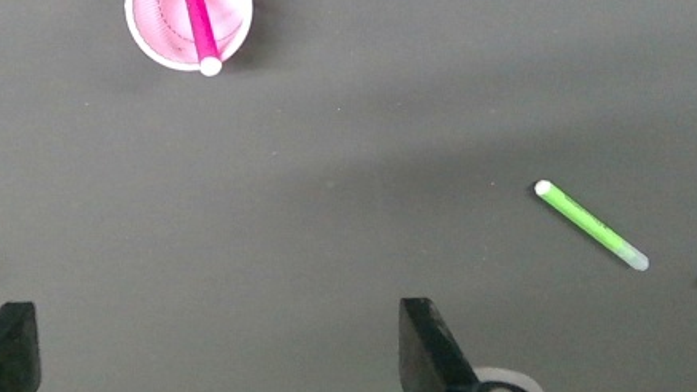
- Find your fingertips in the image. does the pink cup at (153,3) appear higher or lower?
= higher
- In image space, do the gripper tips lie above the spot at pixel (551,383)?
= yes
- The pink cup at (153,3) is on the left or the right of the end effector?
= left
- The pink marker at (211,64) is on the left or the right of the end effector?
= left
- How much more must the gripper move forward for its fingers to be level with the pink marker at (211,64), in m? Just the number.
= 0.272
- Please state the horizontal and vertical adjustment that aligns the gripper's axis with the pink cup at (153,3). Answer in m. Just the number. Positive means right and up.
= -0.077, 0.116
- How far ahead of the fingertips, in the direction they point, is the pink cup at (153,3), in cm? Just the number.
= 35.2
